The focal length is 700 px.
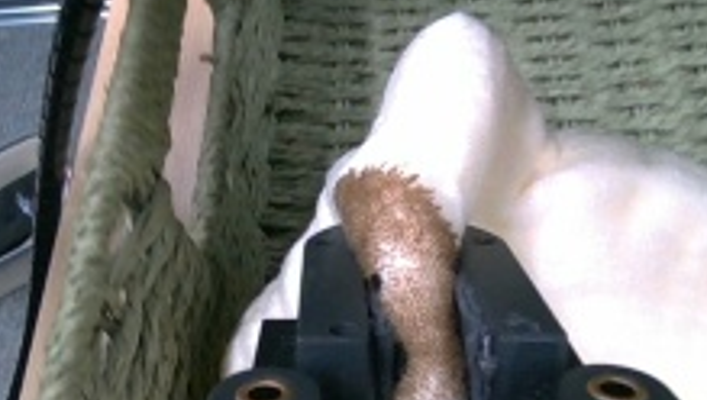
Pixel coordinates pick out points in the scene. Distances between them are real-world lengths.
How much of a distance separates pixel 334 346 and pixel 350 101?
0.202 metres

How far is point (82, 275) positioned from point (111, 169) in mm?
21

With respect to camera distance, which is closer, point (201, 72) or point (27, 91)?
point (201, 72)

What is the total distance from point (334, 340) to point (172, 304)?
0.081 metres

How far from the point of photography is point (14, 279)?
96.7cm

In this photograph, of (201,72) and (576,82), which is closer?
(201,72)

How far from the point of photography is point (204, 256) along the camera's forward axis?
0.170 m

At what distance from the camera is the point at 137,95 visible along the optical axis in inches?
5.35

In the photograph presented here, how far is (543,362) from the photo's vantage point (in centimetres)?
7.5

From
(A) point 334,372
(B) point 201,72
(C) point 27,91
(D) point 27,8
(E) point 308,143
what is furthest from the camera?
(D) point 27,8

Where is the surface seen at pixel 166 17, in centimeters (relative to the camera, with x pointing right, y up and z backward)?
(-4.0, 3.9, -15.2)

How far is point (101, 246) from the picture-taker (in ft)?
0.393

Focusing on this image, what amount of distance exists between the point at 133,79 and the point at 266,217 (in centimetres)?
11.4

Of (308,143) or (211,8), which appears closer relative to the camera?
(211,8)

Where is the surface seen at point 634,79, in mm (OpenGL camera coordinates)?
(103, 44, -261)

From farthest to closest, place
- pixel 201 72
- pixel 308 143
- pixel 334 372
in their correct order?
pixel 308 143 > pixel 201 72 > pixel 334 372

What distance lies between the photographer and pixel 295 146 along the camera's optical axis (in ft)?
0.861

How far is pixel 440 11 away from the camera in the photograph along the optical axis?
0.288 metres

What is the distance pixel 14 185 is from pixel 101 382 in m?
0.984

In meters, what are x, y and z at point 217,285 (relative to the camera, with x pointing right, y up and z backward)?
(-0.035, -0.022, -0.180)

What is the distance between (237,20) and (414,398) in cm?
15.7

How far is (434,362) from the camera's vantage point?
0.086 meters

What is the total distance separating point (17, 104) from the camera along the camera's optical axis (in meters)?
1.120
